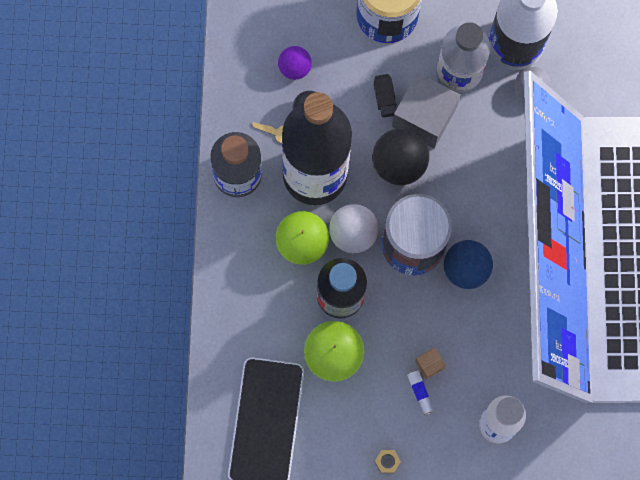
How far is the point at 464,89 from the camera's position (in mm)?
2435

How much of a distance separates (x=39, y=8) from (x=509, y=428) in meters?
1.23

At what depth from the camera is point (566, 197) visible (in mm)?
2343

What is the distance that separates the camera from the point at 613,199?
242.0cm

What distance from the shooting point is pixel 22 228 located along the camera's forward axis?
3.10 m

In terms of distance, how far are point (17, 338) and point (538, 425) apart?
98.2cm

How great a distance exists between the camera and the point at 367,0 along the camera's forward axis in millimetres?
2363

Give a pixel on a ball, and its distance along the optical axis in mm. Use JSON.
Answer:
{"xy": [468, 264], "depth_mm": 2358}

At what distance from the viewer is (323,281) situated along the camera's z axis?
7.595 ft

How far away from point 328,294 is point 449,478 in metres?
0.26

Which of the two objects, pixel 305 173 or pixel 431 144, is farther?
pixel 431 144

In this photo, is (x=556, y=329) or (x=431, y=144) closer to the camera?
(x=556, y=329)

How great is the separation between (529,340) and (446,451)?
161mm

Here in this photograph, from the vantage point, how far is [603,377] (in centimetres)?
237.9

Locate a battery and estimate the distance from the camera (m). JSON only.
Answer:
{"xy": [420, 392], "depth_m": 2.370}

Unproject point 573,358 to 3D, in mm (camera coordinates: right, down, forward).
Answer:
(283, 132, 2313)

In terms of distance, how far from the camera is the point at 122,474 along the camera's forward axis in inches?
119.20

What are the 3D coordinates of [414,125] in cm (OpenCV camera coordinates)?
(10.9, -13.2, 239.3)
